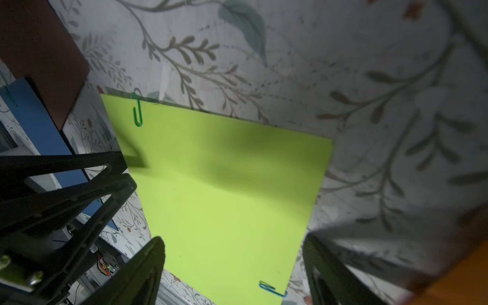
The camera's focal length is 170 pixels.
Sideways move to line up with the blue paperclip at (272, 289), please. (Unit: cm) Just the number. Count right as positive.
+2.7
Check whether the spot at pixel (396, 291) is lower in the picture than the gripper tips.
Yes.
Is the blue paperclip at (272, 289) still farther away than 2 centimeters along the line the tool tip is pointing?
No.
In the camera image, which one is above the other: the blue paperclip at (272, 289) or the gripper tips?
The gripper tips.
